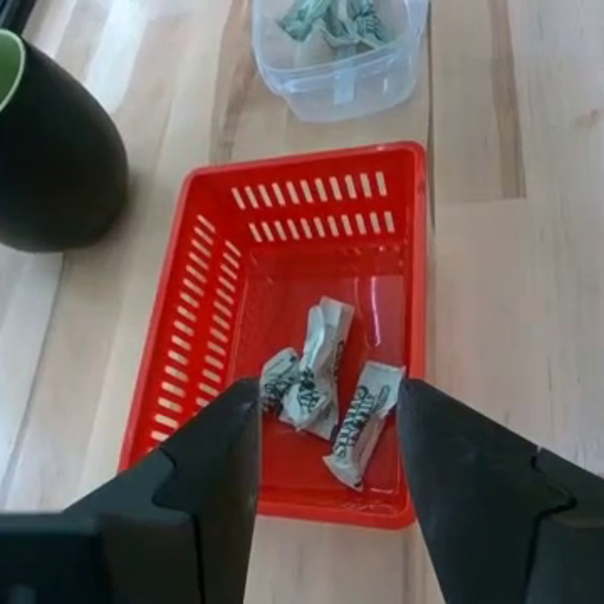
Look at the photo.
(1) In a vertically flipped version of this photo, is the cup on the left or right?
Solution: left
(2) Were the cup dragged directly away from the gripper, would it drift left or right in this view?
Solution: left
